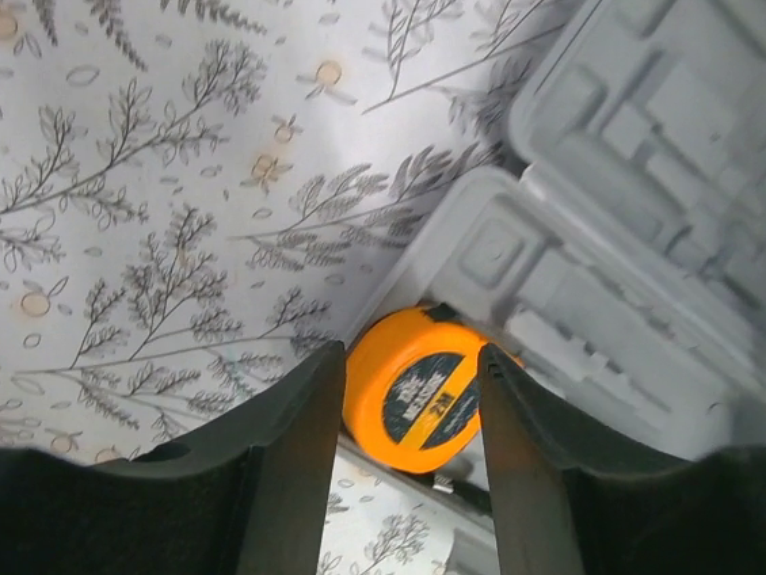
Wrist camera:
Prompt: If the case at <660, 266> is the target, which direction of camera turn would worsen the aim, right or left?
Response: left

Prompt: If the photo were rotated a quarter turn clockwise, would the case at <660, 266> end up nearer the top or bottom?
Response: bottom

